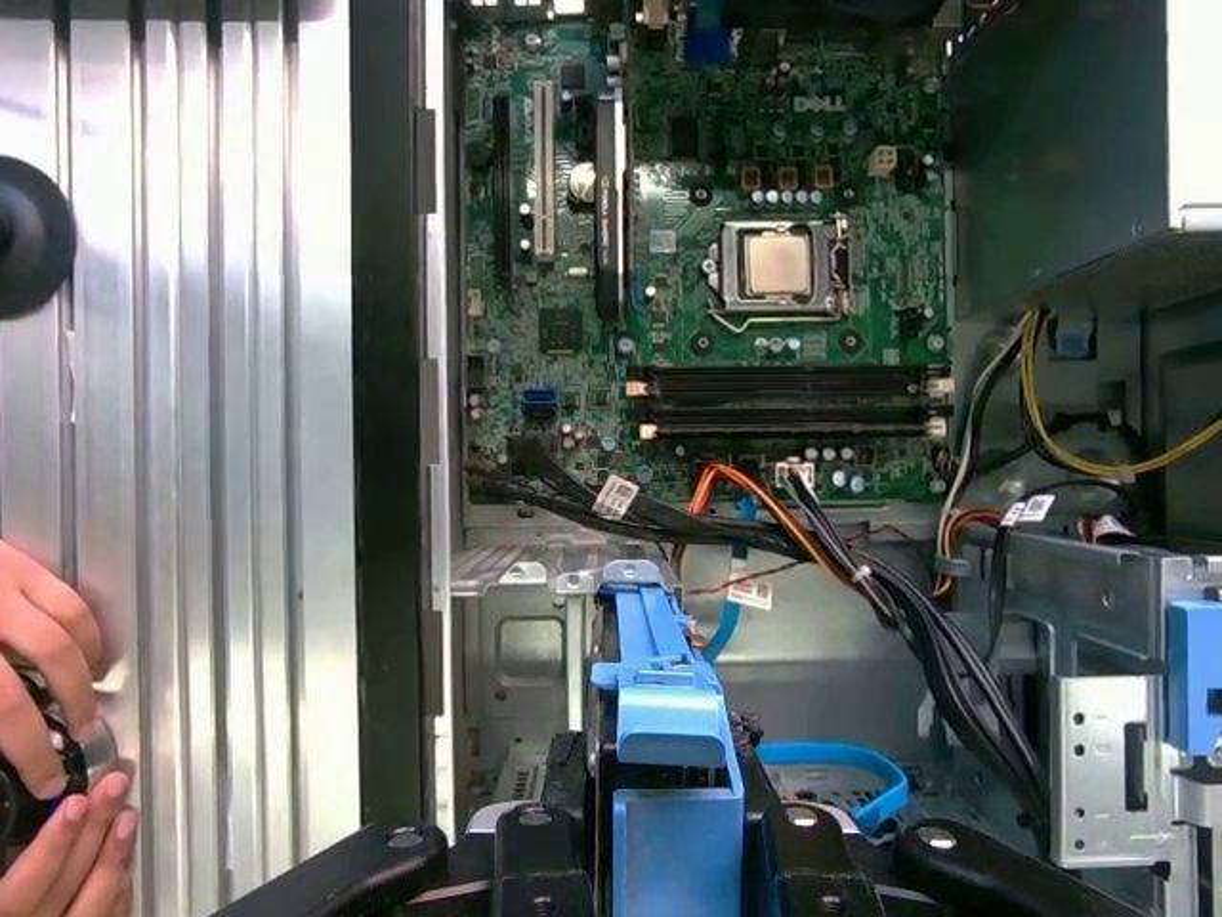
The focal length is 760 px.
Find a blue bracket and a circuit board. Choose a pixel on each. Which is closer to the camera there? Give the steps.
Blue bracket: pixel (1194, 621), depth ≈ 22.8 cm
Circuit board: pixel (812, 134), depth ≈ 37.6 cm
Compare the depths: 22.8 < 37.6
Closer to the camera: blue bracket
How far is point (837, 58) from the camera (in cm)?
37.9
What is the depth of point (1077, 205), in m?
0.287
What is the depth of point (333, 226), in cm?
39.9
